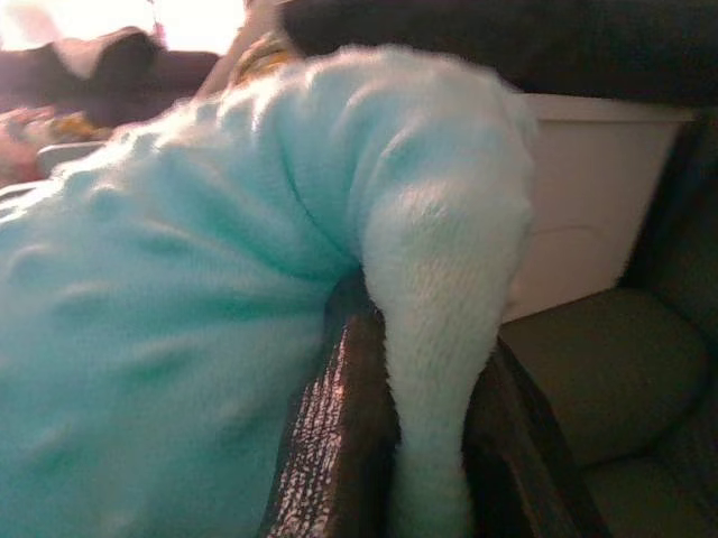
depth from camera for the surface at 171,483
Looks like 7.7 cm.

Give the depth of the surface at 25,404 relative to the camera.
The camera is 8.1 cm from the surface at 25,404.

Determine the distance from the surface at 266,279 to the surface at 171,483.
Just about 4.2 cm.

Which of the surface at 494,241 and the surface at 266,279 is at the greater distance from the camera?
I'd go with the surface at 266,279.

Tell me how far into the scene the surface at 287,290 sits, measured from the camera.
Depth: 9.9 cm.

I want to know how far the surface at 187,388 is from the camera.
That's 8.3 cm.

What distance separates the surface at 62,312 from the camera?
8.8 cm.

